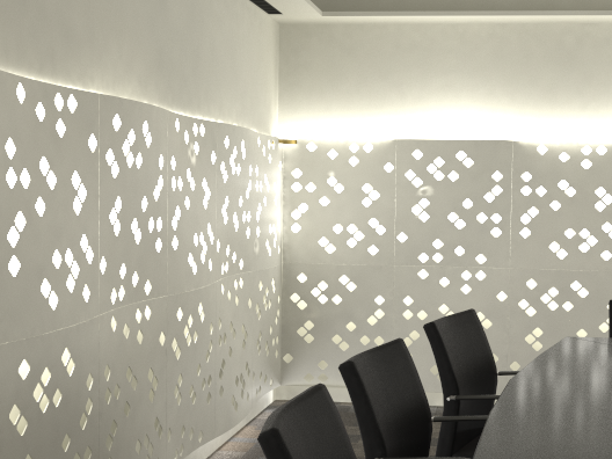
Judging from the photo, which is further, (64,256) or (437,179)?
(437,179)

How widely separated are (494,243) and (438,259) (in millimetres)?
336

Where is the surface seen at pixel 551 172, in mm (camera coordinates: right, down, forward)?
(1243, -292, 5141)

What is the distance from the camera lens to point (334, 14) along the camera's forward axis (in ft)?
17.2

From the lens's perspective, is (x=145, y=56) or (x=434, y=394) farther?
(x=434, y=394)

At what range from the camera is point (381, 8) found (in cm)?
542

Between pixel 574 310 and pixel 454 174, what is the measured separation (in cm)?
94

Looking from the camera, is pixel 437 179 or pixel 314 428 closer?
pixel 314 428

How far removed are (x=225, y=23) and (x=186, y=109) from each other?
0.67m

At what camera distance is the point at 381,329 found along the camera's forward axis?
5335 mm

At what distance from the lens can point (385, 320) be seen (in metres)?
5.33

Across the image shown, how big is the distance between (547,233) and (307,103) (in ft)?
4.75

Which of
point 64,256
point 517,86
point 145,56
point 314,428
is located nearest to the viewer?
point 314,428

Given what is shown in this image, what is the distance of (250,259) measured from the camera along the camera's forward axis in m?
4.82

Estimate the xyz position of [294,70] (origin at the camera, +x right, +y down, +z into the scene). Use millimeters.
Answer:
(-55, -848, 5525)

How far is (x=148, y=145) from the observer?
345 centimetres

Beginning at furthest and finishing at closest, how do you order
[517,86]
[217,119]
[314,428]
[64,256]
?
[517,86] > [217,119] > [64,256] > [314,428]

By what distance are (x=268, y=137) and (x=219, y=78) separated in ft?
2.46

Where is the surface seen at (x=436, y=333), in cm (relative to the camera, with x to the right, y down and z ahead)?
(38, 30, 299)

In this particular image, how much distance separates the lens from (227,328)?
4471mm

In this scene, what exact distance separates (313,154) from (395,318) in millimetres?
954

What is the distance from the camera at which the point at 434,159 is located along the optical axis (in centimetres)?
524

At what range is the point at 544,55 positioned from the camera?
5255 mm
